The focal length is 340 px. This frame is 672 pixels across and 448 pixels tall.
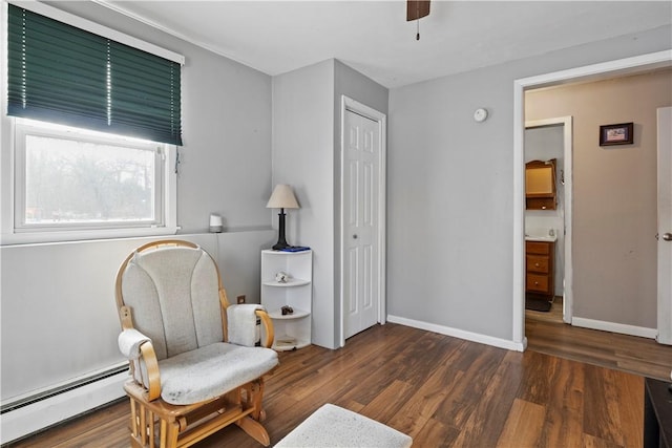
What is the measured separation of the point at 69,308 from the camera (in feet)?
6.44

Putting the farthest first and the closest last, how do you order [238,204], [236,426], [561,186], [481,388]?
[561,186] → [238,204] → [481,388] → [236,426]

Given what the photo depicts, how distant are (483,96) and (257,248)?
2492 millimetres

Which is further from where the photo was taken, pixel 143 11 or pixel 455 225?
pixel 455 225

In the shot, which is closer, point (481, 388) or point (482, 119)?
point (481, 388)

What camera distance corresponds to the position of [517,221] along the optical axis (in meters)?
2.96

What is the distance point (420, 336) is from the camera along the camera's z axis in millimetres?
3326

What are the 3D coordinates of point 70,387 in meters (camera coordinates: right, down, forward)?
(-1.53, 0.95, 1.97)

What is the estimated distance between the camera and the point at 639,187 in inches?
130

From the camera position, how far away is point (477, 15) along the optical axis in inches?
89.9

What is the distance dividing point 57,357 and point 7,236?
72cm

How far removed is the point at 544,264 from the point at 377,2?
3.80m

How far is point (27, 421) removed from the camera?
5.85ft

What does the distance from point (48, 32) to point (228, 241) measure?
1.68 metres

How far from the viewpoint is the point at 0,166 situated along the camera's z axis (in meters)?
1.77

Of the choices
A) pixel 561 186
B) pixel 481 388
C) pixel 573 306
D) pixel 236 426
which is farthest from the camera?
pixel 561 186

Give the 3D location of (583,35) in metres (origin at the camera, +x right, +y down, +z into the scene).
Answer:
(1.84, -1.41, 2.54)

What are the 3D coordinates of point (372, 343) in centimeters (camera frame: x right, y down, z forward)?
(33, 110, 314)

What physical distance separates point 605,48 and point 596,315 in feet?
8.29

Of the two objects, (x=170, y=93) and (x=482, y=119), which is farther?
(x=482, y=119)

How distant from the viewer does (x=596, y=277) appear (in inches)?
138

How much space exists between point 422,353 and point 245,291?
5.35 feet

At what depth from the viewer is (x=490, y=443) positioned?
178 centimetres
